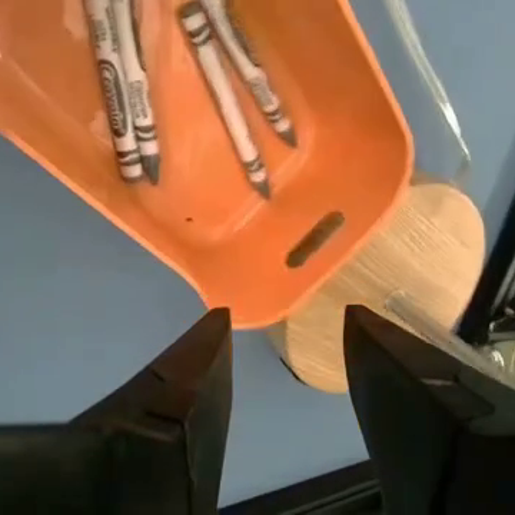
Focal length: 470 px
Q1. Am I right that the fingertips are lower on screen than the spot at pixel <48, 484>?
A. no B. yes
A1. A

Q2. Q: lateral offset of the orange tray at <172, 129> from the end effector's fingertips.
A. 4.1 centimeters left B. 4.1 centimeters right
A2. A

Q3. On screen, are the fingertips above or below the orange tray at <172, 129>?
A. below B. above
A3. A

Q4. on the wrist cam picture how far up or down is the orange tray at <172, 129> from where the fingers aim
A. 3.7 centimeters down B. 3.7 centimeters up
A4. B

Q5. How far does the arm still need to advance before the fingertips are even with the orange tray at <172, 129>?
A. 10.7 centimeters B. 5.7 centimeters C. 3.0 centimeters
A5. A

